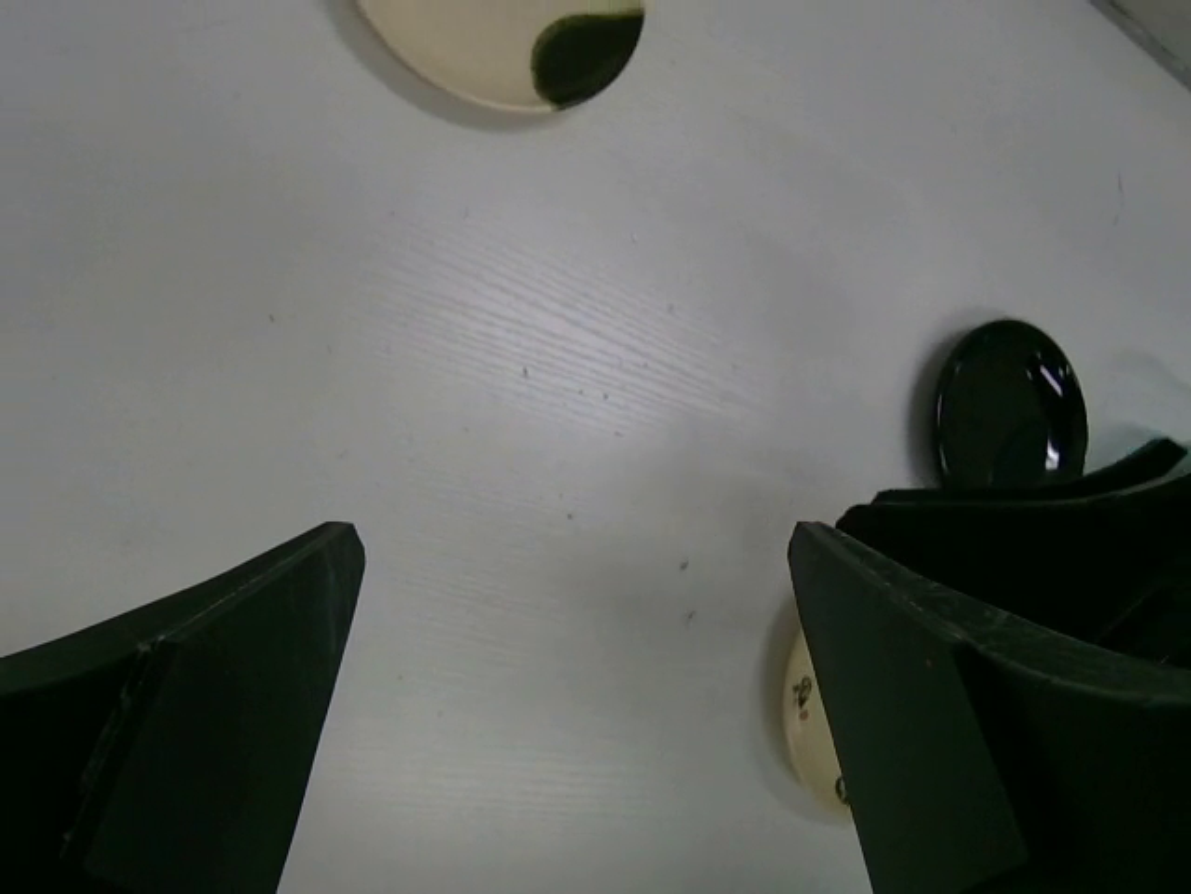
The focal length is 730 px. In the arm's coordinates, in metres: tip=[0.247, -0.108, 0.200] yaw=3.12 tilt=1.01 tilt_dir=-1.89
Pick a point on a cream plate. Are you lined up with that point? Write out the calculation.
Cream plate: at (540, 56)
Spot straight below the gripper: (407, 517)
Error right in the picture ≈ 0.059 m
Error up in the picture ≈ 0.220 m
Picture right, in the arm's axes = (cos(yaw), sin(yaw)) = (cos(3.12), sin(3.12)) = (-1.000, 0.022)
Picture up, in the arm's axes = (-sin(yaw), cos(yaw)) = (-0.022, -1.000)
Move = error right × picture right + error up × picture up = 0.059 × (-1.000, 0.022) + 0.220 × (-0.022, -1.000) = (-0.064, -0.219) m
Target = tip + move = (0.247, -0.108) + (-0.064, -0.219) = (0.183, -0.327) m
Length of the move = √((-0.064)² + (-0.219)²) = 0.228 m
Lined up (within 0.02 m)? 0.228 ≥ 0.02, so no
